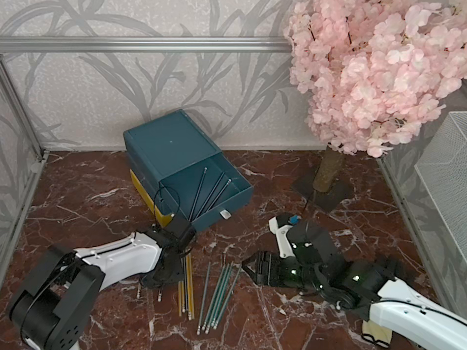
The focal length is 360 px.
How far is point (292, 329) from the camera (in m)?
0.86
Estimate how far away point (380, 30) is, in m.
0.62
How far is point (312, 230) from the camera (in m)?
0.61
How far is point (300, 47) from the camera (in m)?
0.80
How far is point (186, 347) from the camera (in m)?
0.83
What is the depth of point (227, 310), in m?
0.89
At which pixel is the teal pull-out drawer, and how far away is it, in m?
(203, 191), 0.925 m
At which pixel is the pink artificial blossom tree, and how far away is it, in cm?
(374, 59), 62.2 cm
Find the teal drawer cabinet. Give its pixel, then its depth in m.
(160, 147), 0.935 m
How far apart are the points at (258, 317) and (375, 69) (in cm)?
60.4
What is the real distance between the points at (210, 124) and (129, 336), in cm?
68.9
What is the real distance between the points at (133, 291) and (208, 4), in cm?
74.8
